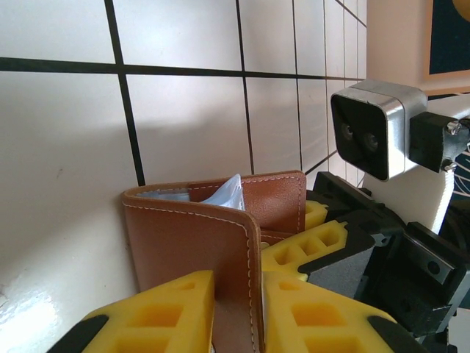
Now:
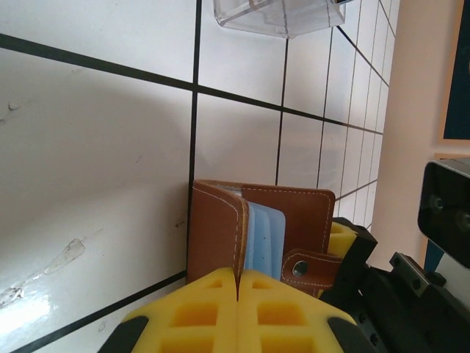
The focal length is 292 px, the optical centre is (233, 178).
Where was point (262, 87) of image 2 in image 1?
[213, 52]
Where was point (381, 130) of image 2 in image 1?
[363, 76]
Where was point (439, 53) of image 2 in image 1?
out of view
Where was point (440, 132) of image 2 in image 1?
[426, 68]
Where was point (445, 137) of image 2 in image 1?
[431, 72]
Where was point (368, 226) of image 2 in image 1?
[362, 178]
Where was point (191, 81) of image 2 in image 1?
[113, 61]
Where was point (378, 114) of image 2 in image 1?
[358, 58]
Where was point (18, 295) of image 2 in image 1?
out of view
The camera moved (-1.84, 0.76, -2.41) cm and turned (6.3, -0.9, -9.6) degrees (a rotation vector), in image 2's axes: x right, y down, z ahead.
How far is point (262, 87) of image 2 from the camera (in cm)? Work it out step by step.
Same point in image 1: (213, 52)
Lens distortion: small
With the camera's turn undone = (213, 52) rotated by (-6.3, 0.9, 9.6) degrees = (236, 87)
Shift in x = 236 - 262 = -26 px
Pixels from centre = 236 - 233 = 3 px
Depth = (focal length · move right - pixels from centre · move ahead) / shift = (292 · (-1.84) - 3 · (-2.41)) / (-26) = (-537.28 - (-7.23)) / (-26) = -530.05 / (-26) = 20.4 cm
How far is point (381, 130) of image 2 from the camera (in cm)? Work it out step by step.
Same point in image 1: (363, 76)
Lens distortion: small
With the camera's turn undone = (363, 76) rotated by (-6.3, 0.9, 9.6) degrees = (377, 133)
Shift in x = 377 - 381 = -4 px, too small to triangulate
Depth ≈ 60.7 cm
